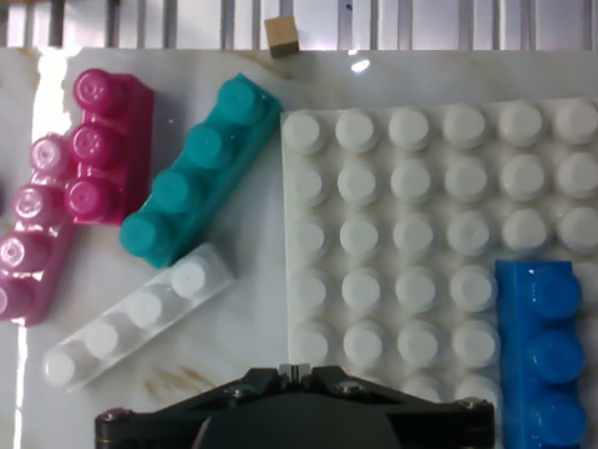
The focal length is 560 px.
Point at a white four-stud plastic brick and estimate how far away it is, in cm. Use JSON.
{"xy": [194, 280], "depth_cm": 33.9}
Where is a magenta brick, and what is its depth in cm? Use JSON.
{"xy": [111, 136], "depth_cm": 33.2}
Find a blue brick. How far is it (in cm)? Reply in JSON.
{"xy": [538, 284], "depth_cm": 29.1}
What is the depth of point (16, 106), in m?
0.391
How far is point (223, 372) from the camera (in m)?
0.374
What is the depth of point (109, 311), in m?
0.360
